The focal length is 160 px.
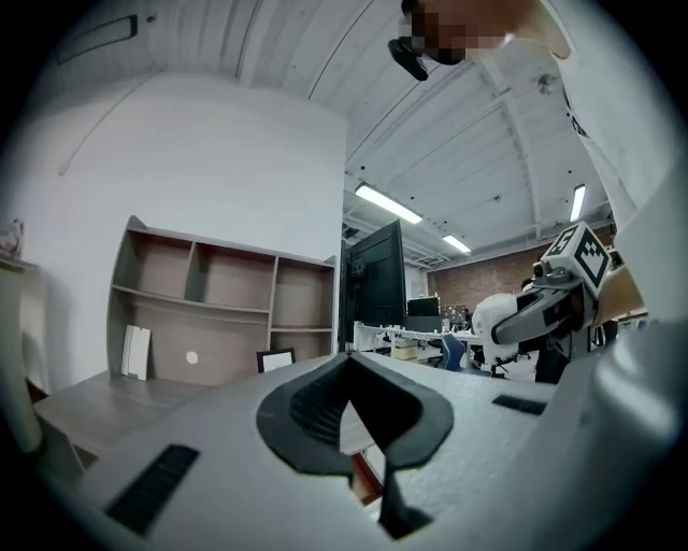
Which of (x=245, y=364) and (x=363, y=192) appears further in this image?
(x=363, y=192)

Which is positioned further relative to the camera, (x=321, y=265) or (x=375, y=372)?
(x=321, y=265)

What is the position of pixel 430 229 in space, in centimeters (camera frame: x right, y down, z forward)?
(180.7, -96.5, 317.6)

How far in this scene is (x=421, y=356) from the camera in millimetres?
3511

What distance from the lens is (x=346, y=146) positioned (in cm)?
167.2

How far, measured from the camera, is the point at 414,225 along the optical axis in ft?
10.873

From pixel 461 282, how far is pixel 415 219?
3705 millimetres

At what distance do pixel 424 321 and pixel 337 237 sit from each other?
2186 mm

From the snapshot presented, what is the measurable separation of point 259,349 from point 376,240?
3.425 feet

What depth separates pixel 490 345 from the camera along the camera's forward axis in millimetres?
145

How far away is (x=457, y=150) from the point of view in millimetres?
1505

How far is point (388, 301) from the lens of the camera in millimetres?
1042

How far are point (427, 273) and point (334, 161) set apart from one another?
5325 mm

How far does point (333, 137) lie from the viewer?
1.091 meters

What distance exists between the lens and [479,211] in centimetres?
262.2

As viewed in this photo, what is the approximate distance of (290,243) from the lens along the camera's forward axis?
0.764 metres

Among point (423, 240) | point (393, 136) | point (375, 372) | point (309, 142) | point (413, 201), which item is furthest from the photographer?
point (423, 240)

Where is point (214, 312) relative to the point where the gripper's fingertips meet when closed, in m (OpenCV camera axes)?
(-0.530, 0.097, 0.423)

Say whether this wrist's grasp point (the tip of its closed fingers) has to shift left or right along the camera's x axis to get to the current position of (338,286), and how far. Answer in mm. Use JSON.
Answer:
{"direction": "left", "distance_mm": 44}

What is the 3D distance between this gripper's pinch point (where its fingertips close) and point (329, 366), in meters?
0.032

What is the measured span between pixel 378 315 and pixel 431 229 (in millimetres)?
2942

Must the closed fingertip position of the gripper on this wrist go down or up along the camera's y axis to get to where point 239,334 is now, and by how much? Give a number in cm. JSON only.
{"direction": "down", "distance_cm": 19.1}

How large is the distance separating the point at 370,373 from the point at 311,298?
2.370 ft

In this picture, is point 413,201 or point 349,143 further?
point 413,201

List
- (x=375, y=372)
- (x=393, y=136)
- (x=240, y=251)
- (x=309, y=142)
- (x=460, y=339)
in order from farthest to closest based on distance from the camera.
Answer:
(x=460, y=339)
(x=393, y=136)
(x=309, y=142)
(x=240, y=251)
(x=375, y=372)

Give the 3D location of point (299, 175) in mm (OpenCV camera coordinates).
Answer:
(-276, -587, 855)

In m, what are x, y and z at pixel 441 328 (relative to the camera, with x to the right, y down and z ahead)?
(1.405, 0.798, 2.130)
